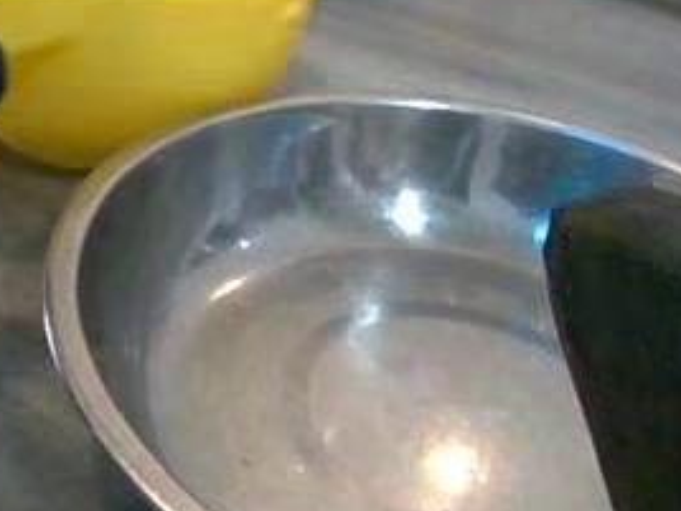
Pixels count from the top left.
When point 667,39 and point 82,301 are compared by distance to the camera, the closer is point 82,301.
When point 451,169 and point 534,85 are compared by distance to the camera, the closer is point 451,169.
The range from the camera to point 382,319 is twenty-one centimetres.
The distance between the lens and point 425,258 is twenty-two centimetres.
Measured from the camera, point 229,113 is twenty-one centimetres away.
